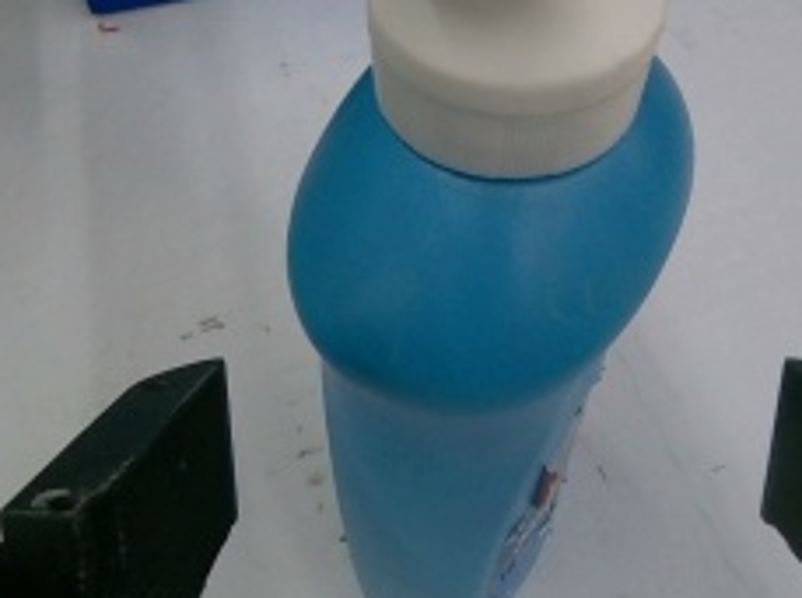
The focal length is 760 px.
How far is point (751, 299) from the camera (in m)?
0.291
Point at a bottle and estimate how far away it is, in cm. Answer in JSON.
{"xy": [488, 204], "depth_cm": 8.7}
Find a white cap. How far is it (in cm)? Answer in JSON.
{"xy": [516, 26], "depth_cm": 7.4}
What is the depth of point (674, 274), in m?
0.296
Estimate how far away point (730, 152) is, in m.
0.330
